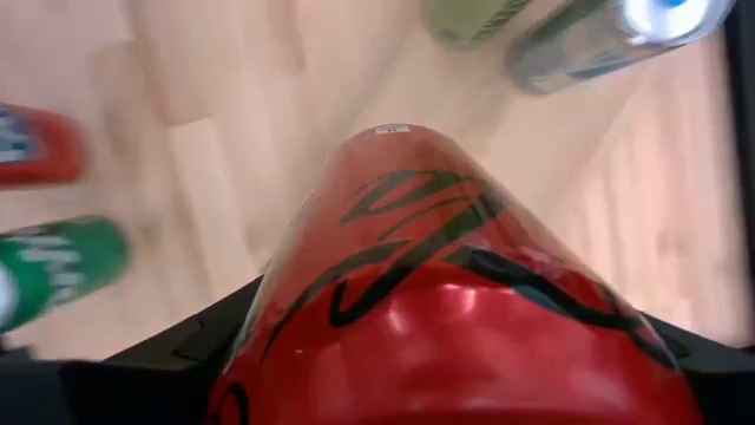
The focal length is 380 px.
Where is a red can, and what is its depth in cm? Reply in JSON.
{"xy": [431, 319], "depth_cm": 5.1}
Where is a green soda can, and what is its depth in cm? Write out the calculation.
Position in the image: (64, 257)
Opposite edges: (35, 226), (70, 300)
Span in the image = sqrt((70 - 35)**2 + (300 - 226)**2) = 82 px
Actual span ~ 5.8 cm
Depth = focal length * actual span / span in the image = 380 * 5.8 / 82 = 26.9 cm
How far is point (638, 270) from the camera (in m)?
0.378
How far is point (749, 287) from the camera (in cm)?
38.7
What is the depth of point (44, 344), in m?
0.355
